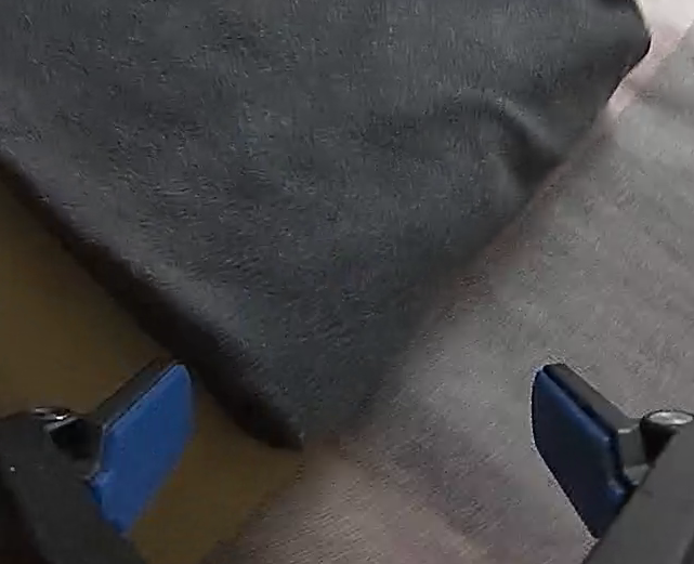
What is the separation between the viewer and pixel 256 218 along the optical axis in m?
0.208

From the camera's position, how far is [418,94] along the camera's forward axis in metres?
0.241

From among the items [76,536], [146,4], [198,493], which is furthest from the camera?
[146,4]

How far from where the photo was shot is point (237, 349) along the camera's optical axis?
7.40 inches

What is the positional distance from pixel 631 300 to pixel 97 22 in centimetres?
18.0

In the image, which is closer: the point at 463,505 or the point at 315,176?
the point at 463,505

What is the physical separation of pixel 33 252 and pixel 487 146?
134mm

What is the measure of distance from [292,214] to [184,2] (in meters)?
0.082

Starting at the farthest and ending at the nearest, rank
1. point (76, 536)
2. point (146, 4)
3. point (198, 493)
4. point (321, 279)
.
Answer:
1. point (146, 4)
2. point (321, 279)
3. point (198, 493)
4. point (76, 536)

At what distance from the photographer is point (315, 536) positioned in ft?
0.582

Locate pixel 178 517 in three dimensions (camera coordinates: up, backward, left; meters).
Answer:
(-0.053, -0.174, 0.038)

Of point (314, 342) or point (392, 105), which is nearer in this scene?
point (314, 342)

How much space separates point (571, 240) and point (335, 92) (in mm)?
83

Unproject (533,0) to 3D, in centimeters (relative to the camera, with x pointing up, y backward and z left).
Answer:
(9.8, -26.7, -6.6)

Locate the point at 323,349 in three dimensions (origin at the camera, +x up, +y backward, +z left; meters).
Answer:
(-0.016, -0.194, 0.006)

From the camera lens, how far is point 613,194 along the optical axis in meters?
0.250

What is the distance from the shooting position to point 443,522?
0.184 m

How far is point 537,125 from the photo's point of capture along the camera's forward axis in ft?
0.812

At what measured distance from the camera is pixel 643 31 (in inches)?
10.68

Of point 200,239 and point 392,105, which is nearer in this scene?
point 200,239

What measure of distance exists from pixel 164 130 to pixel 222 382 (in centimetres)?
7.3

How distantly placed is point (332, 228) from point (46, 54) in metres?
0.098

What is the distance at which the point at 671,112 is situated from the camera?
0.282m
